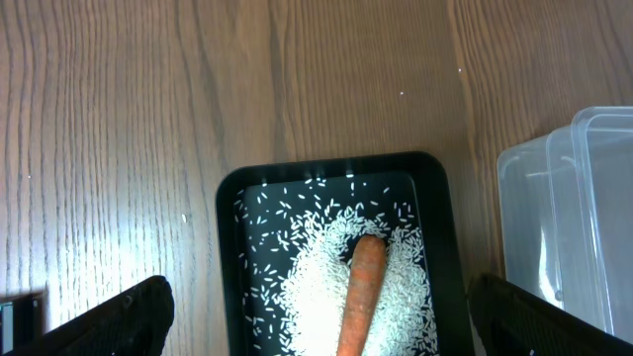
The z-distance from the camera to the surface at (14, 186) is 25 cm.
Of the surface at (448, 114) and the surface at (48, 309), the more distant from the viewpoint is the surface at (448, 114).
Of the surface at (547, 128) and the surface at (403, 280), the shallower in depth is the surface at (403, 280).
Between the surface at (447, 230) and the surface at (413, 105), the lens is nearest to the surface at (447, 230).
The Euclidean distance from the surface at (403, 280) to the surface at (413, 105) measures 17 cm.
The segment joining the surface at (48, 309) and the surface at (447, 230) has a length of 32 cm.
